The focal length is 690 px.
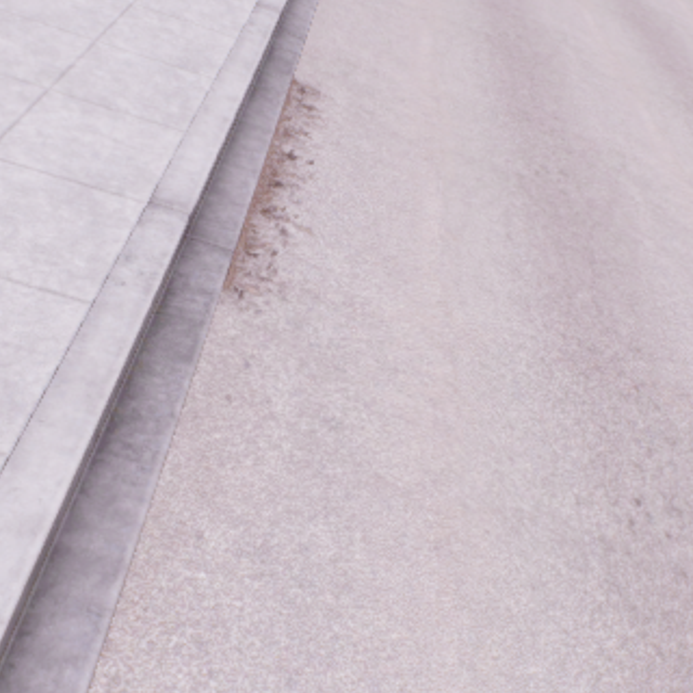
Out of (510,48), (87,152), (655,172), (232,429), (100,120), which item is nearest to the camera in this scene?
(232,429)

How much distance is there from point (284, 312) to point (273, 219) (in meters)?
1.23

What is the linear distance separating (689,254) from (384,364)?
491 centimetres

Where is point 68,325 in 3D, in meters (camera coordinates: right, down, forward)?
(-1.72, -0.13, 4.16)

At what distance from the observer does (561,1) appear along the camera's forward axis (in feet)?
51.1

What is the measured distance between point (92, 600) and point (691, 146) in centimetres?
1110

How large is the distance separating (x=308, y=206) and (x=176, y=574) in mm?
3874

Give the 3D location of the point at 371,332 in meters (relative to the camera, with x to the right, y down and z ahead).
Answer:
(0.18, -0.11, 5.45)

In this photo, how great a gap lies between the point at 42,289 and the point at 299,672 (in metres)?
2.76

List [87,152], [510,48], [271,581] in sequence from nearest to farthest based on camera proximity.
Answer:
1. [271,581]
2. [87,152]
3. [510,48]

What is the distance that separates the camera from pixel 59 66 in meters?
6.37

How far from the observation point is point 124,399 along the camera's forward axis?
414cm

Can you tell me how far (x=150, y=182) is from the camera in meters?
5.49

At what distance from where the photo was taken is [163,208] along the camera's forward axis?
5259mm

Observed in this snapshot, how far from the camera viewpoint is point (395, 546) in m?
4.11

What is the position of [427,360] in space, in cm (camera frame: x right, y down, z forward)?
(61, 11, 542)

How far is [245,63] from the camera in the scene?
7.59 metres

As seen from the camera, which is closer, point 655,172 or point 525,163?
point 525,163

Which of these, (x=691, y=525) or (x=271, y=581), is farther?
(x=691, y=525)

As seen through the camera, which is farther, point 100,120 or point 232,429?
point 100,120

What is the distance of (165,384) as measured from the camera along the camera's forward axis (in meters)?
4.33

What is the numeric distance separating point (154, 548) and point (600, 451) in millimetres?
3382

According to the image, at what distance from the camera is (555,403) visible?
18.2 feet
